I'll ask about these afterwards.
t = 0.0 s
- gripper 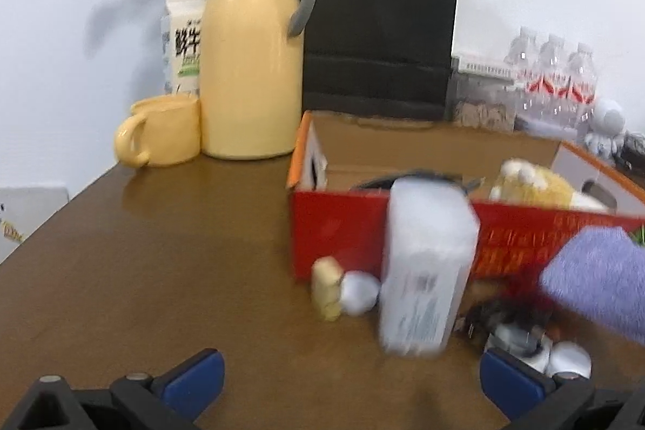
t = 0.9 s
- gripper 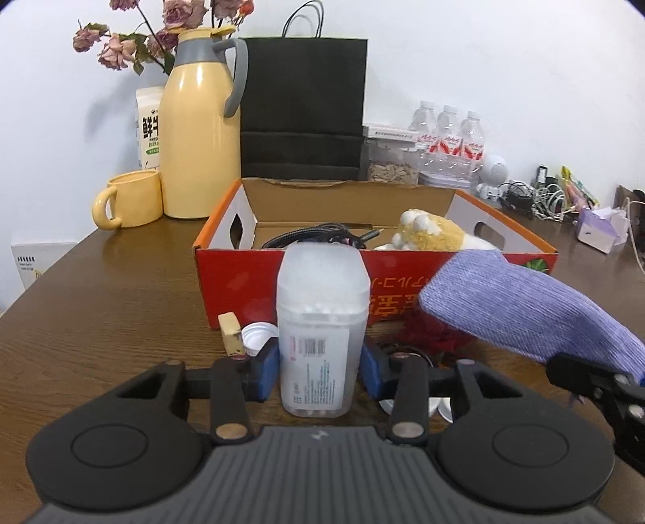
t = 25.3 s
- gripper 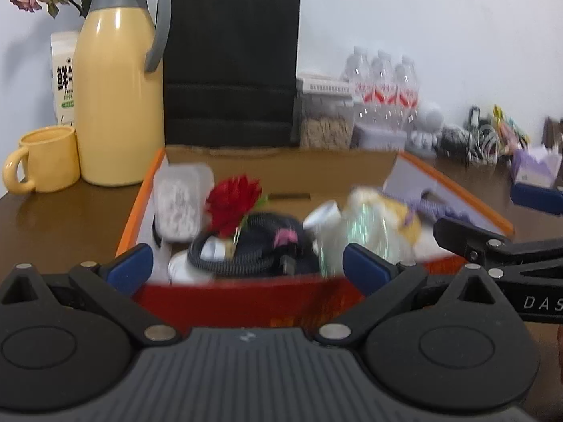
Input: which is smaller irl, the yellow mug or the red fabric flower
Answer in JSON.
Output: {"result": "red fabric flower"}
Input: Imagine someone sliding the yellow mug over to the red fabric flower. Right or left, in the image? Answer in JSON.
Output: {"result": "right"}
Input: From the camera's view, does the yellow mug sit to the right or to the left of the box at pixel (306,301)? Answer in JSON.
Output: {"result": "left"}
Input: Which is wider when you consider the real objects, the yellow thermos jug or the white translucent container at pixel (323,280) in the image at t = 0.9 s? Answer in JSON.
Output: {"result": "yellow thermos jug"}
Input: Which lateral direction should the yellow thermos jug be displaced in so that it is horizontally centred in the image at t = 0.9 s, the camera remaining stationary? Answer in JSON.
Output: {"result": "right"}
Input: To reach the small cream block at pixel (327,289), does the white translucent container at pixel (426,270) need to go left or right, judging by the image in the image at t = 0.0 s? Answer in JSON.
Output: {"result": "left"}
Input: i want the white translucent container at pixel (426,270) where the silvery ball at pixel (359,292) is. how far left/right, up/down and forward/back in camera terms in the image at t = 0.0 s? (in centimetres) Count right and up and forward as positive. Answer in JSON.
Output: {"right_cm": -3, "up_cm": -2, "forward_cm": 7}
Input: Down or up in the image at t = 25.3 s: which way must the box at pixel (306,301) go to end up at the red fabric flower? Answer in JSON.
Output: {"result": "up"}
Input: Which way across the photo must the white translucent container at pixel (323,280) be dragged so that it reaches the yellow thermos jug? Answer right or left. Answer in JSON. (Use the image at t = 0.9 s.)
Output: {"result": "left"}
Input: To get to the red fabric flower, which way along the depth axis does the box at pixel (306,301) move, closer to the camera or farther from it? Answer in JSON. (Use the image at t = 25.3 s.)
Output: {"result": "farther"}
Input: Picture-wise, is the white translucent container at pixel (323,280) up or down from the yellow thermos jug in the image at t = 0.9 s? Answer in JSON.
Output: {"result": "down"}
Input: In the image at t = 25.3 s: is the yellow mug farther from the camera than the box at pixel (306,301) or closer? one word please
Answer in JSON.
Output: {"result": "farther"}
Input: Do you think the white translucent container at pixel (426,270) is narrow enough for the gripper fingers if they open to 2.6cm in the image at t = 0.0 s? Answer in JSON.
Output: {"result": false}
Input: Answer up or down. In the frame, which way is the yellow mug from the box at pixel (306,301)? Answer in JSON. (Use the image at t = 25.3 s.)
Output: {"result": "up"}
